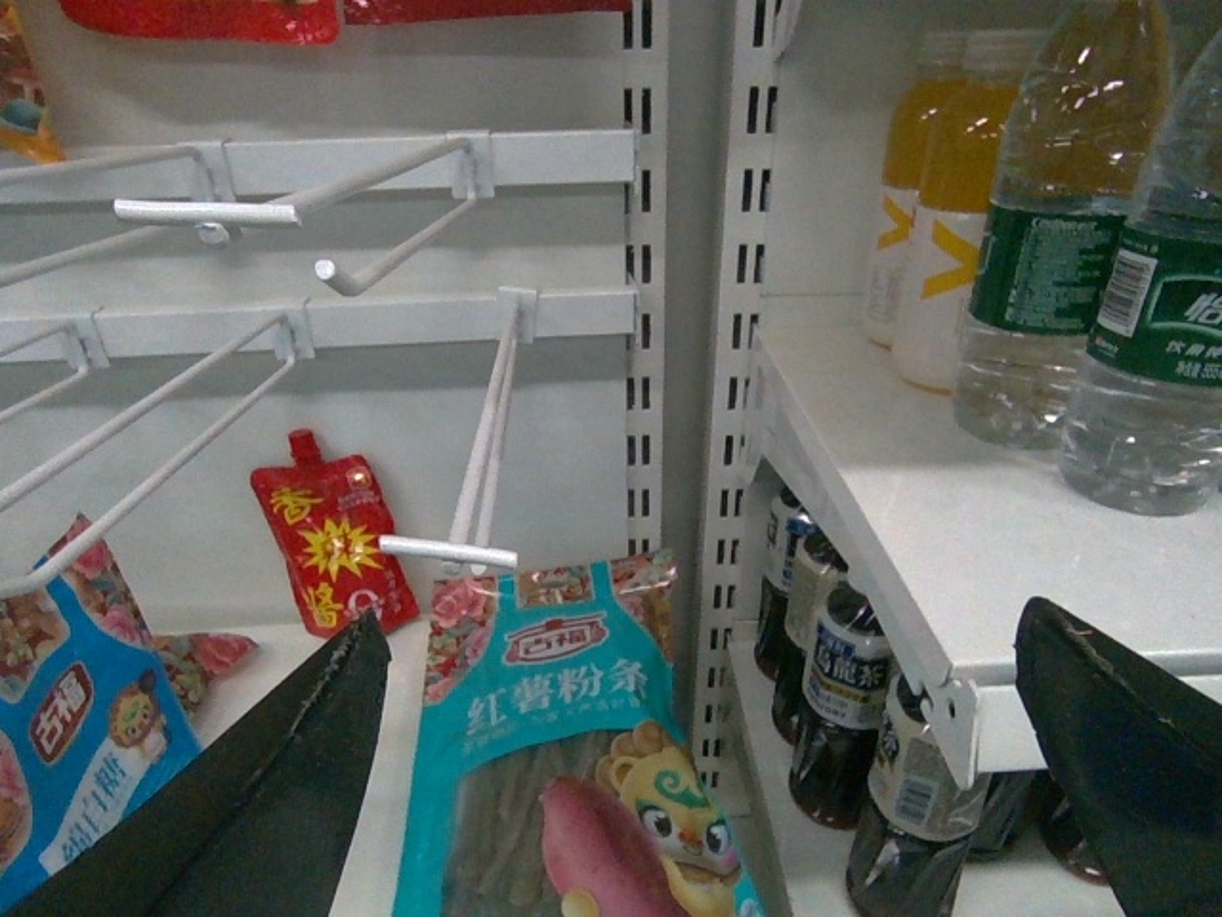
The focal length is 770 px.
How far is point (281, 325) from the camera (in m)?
0.482
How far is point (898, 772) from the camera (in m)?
0.403
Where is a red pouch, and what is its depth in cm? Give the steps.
Position in the image: (331, 554)
Edges: (282, 553), (389, 513)
Size in pixels = sqrt((389 - 282)^2 + (553 - 513)^2) = 114 px
Actual size ≈ 8.8 cm
Distance from the camera = focal length * actual size / size in pixels = 770 * 8.8 / 114 = 59.4 cm
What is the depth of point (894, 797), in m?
0.408
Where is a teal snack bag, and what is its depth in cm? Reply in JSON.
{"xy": [575, 767], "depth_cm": 44.8}
